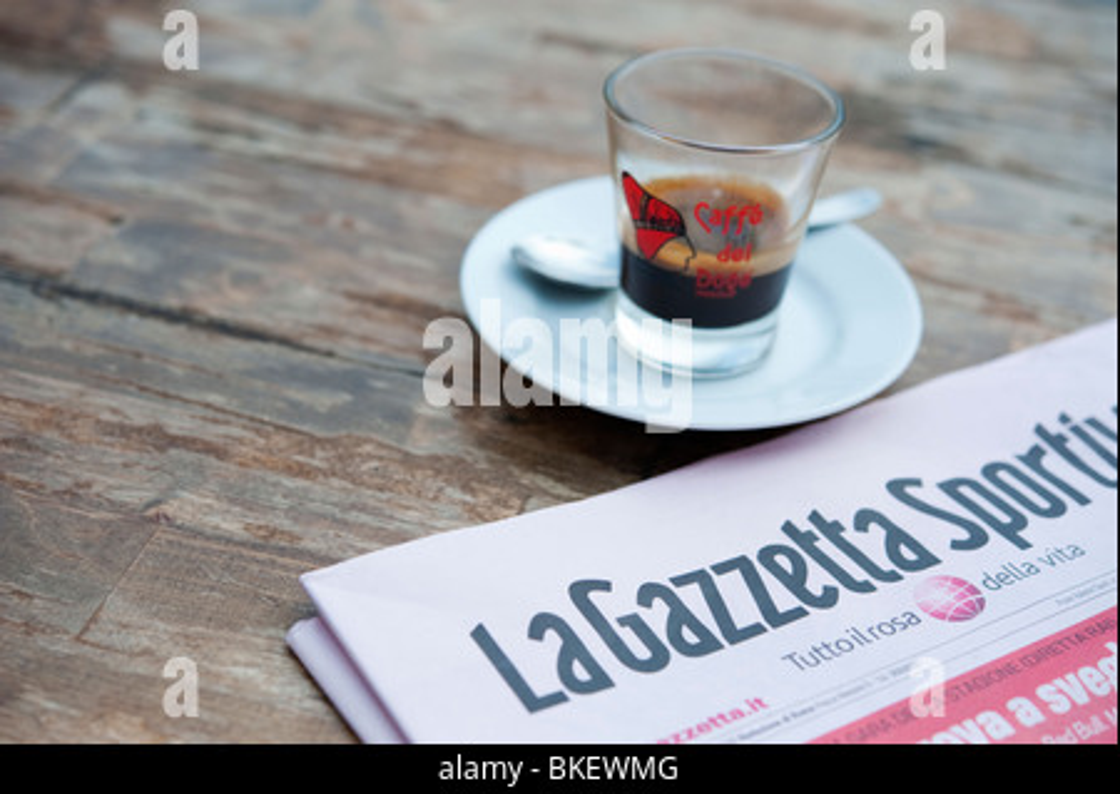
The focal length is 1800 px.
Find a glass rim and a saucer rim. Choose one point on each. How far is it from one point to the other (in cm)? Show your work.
Glass rim: pixel (728, 56), depth ≈ 47.7 cm
Saucer rim: pixel (708, 384), depth ≈ 45.5 cm
Gap across the image ≈ 8.8 cm
Depth gap = 47.7 − 45.5 = 2.2 cm
Straight-line distance = √(gap across the image² + depth gap²) = √(8.8² + 2.2²) = 9.1 cm
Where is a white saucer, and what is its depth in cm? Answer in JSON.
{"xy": [790, 387], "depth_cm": 45.2}
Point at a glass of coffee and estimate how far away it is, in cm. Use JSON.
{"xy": [713, 200], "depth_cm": 44.3}
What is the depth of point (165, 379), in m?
0.46
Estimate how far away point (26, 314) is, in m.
0.47
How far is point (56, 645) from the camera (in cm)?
38.9
